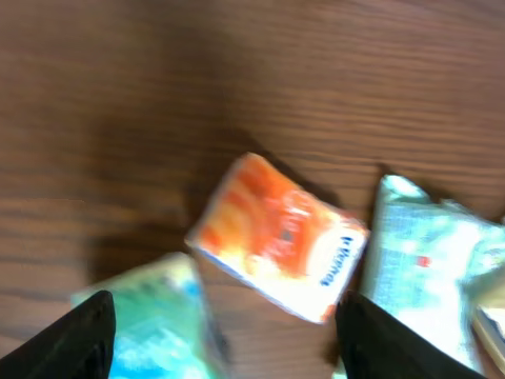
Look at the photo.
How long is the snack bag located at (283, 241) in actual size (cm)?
My estimate is 7.9 centimeters.
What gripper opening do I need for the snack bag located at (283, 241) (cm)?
Maybe 5.3 centimeters.
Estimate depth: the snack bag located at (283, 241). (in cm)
Approximately 16.5 centimeters.
